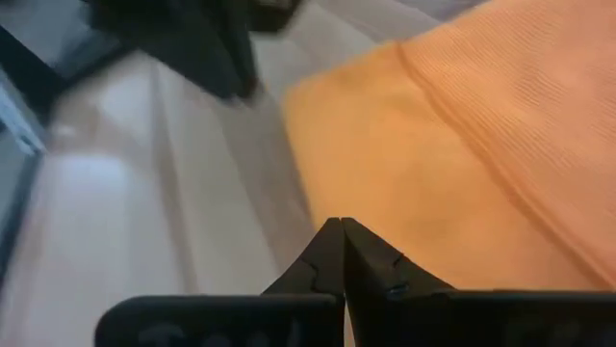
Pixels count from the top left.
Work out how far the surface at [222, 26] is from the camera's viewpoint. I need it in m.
0.13 metres
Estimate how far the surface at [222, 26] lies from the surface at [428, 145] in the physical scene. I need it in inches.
4 inches
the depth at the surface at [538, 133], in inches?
6 inches
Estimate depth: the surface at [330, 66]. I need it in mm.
242 millimetres
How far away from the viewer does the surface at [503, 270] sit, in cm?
12 centimetres
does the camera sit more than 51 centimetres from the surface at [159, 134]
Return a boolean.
false
